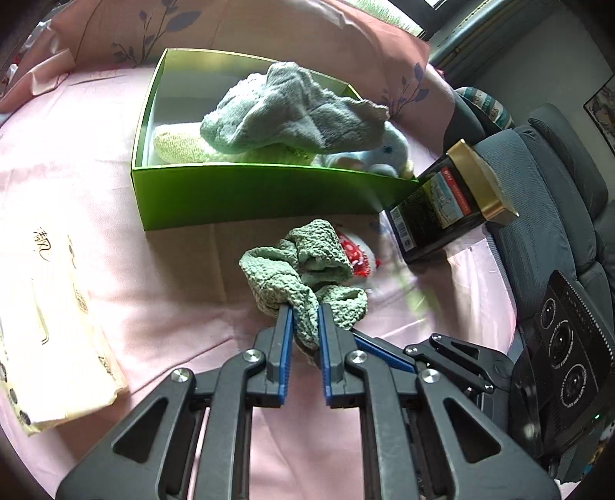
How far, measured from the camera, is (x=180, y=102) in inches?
8.54

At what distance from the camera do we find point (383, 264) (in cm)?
25.6

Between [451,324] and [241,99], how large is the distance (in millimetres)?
352

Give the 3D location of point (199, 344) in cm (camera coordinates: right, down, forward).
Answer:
(-7.5, 6.3, 14.0)

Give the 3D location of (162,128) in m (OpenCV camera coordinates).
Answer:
(-0.135, -0.115, 0.166)

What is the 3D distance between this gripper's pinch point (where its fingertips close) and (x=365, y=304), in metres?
0.036

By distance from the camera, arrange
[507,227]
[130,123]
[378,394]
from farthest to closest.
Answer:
[507,227] → [130,123] → [378,394]

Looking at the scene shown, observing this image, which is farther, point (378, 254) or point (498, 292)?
point (498, 292)

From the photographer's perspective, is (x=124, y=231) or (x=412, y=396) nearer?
(x=412, y=396)

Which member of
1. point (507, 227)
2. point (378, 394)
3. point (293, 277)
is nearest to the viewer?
point (378, 394)

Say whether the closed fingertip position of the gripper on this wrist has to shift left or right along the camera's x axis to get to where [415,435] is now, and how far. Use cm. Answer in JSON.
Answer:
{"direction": "right", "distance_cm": 3.4}

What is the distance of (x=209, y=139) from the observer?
147 millimetres

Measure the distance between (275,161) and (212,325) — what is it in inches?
5.03

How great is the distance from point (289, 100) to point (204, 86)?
0.181 meters

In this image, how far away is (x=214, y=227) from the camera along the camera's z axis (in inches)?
7.22

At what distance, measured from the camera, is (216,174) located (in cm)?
13.0

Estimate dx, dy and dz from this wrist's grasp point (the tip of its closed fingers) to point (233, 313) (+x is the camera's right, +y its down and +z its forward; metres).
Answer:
(-0.054, 0.010, 0.031)

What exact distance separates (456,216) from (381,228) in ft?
0.320

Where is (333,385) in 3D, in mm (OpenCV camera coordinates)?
(8, 43, 67)

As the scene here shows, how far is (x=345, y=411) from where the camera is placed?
161 millimetres

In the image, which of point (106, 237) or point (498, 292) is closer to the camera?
point (106, 237)

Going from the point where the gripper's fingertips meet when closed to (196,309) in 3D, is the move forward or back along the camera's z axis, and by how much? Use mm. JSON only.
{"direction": "forward", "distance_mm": 19}

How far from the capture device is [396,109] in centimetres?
50.4

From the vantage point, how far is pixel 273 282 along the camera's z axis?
0.120m

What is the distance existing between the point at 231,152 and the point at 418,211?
21.8 centimetres

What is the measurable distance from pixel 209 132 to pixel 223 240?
86 mm

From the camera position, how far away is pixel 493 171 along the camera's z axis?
0.810ft
